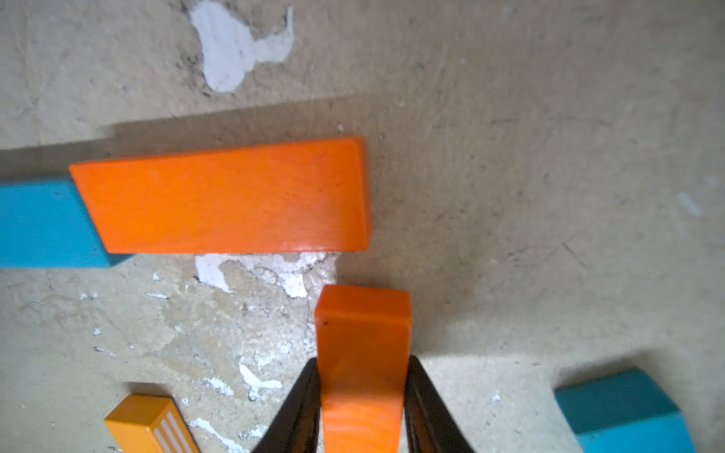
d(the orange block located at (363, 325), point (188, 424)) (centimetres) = 14.2
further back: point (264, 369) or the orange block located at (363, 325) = point (264, 369)
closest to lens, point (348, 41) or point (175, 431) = point (348, 41)
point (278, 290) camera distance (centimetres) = 9.9
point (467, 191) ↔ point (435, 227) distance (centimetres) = 1.4
